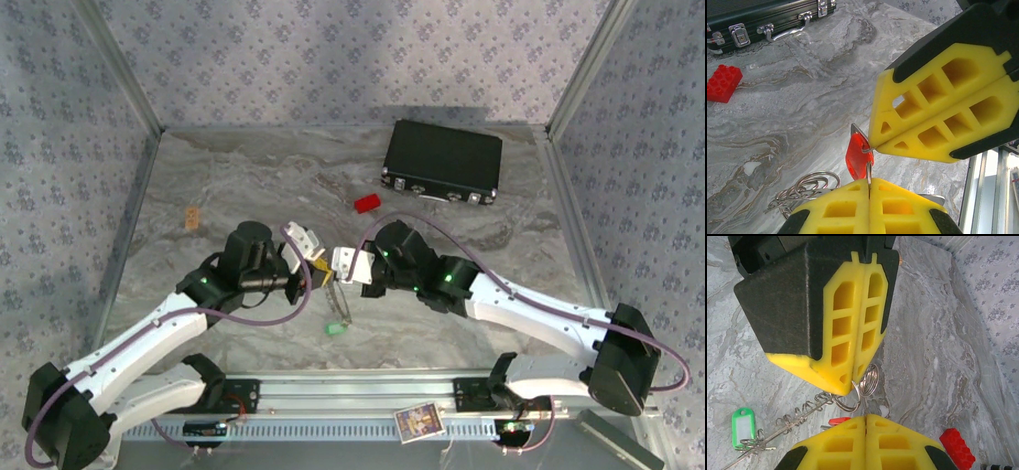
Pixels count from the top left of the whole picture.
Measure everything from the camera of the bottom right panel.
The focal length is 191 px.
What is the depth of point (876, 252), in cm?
7.4
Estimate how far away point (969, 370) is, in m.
0.463
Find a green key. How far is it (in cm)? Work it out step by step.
Location: (742, 422)
Edge pixels: (744, 407), (744, 447)
Size in pixels = 447 − 407 = 40 px
True size ≈ 4.5 cm
Distance = focal length × true size / size in pixels = 191 × 4.5 / 40 = 21.5 cm
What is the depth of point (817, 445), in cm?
6.5
